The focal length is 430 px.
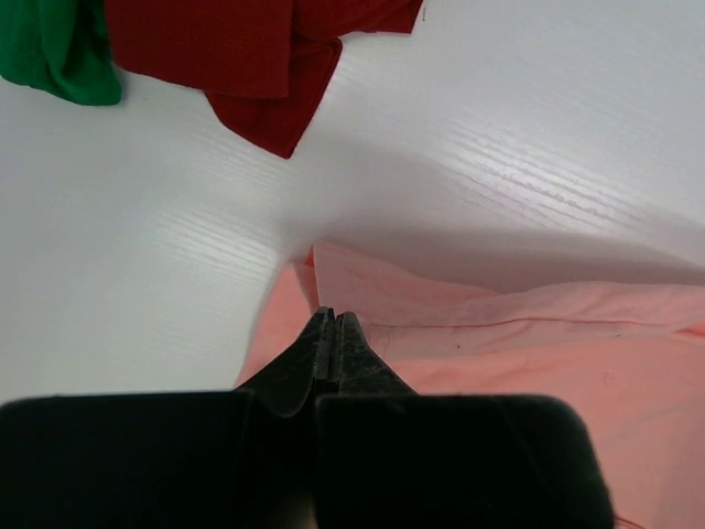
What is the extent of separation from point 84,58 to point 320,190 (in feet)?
0.431

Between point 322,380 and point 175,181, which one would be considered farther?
point 175,181

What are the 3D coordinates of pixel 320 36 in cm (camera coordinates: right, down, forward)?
(-1.7, -11.3, 20.7)

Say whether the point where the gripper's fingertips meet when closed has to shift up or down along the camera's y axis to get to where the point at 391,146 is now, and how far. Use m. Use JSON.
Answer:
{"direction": "up", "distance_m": 0.088}

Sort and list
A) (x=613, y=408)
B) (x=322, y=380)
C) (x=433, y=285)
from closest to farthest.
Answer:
(x=322, y=380) < (x=433, y=285) < (x=613, y=408)

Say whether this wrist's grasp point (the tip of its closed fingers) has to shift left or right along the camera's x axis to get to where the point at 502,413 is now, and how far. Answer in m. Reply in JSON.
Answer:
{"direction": "right", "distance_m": 0.017}

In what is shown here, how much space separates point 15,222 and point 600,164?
0.350 m

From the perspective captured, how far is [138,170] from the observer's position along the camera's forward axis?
0.246m

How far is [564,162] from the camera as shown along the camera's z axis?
257 millimetres

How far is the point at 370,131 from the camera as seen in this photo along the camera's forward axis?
24.5 cm

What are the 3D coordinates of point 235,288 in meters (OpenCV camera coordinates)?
(-0.076, 0.011, 0.271)

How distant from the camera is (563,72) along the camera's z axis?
0.240 metres

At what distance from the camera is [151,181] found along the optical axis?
248 millimetres

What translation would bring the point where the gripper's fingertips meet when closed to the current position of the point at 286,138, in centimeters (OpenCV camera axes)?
(-3.2, -8.9, 8.8)

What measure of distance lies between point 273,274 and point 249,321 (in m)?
0.036

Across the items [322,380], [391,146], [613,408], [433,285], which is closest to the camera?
[322,380]

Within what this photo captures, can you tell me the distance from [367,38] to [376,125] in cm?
4.5

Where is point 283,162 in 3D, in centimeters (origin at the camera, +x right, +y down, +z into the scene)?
(-4.1, -6.2, 24.8)

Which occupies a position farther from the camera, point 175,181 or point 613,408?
point 613,408

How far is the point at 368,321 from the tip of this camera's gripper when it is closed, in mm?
111

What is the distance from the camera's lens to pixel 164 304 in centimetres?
27.2

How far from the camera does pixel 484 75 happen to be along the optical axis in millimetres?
239

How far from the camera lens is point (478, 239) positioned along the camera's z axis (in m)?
0.269

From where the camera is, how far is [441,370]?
0.289 m

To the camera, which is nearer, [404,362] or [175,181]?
[175,181]

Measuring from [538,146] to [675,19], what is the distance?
95mm
